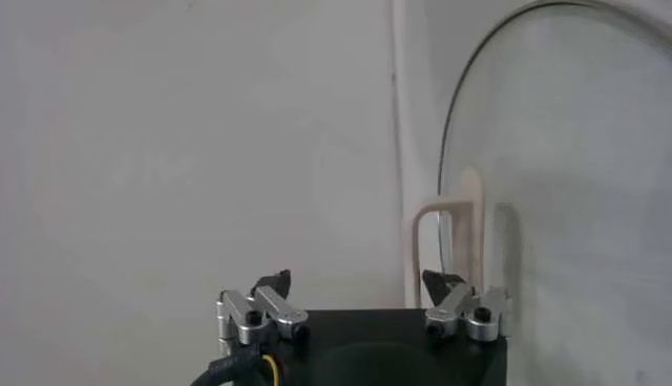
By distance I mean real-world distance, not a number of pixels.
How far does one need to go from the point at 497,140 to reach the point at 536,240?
0.071 meters

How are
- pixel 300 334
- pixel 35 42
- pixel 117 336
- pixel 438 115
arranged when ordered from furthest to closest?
pixel 117 336 > pixel 35 42 > pixel 438 115 > pixel 300 334

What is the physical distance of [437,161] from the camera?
0.367 m

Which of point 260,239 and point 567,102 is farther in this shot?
point 260,239

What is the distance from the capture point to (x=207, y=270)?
59.1 centimetres

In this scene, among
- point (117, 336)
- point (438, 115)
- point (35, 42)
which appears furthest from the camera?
point (117, 336)

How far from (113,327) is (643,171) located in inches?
28.81

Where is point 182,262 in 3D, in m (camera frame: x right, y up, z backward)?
(-0.269, -0.114, -0.587)

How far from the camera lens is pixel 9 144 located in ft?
1.788

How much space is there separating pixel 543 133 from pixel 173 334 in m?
0.646

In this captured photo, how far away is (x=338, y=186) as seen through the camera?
58.0 centimetres

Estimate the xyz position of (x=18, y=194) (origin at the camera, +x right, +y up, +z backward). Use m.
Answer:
(-0.522, 0.003, -0.556)

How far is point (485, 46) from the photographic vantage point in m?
0.230

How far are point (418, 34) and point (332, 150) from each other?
23.3cm

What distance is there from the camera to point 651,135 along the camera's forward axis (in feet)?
0.385

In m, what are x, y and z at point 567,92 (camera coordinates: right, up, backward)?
(0.104, 0.047, -0.156)

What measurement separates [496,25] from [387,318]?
0.184m

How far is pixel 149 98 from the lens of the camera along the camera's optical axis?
548 mm

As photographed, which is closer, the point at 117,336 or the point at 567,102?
the point at 567,102

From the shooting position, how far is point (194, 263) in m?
0.589

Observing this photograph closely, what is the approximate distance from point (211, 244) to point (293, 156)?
0.205m

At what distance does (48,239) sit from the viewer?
0.568m
